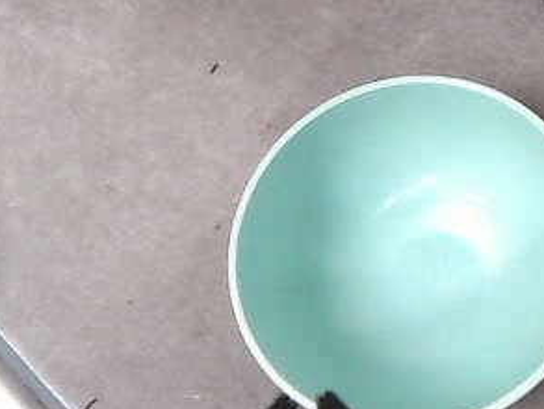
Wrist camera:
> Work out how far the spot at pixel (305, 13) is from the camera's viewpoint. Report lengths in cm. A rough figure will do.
38 cm
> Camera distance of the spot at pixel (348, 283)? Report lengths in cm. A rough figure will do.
33 cm
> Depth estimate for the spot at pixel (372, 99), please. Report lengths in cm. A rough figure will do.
31 cm
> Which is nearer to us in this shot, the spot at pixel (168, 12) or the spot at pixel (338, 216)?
the spot at pixel (338, 216)
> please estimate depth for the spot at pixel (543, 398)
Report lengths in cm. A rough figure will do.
29 cm
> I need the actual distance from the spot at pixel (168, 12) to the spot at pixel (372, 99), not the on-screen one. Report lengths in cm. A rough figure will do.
14 cm
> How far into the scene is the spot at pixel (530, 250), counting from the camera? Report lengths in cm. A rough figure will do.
30 cm
